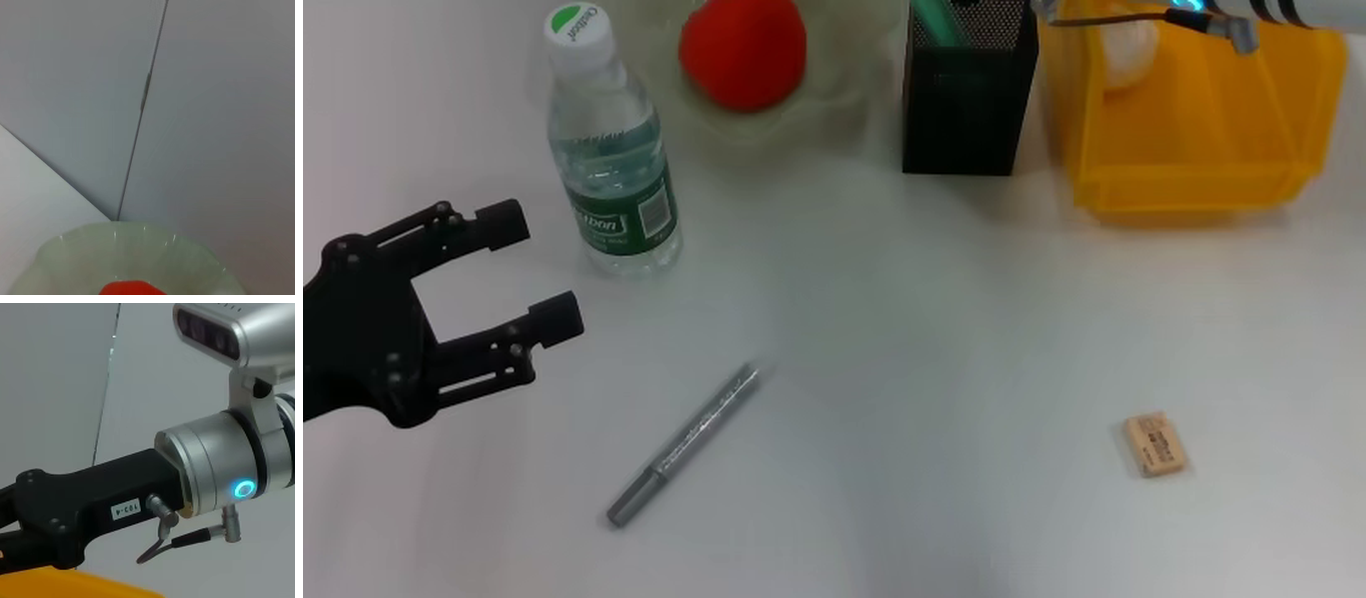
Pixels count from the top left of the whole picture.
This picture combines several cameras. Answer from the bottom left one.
From the viewpoint of this photo, the surface at (72,458) is 92 cm away.
The segment joining the surface at (44,341) and the surface at (292,428) has a length of 39 cm.
Between the surface at (262,426) and the surface at (114,446), the nearer to the camera turns out to be the surface at (262,426).
Between the surface at (44,341) and the surface at (31,532), the lens is nearest to the surface at (31,532).
Seen from the camera, the surface at (292,428) lies at a depth of 49 cm.
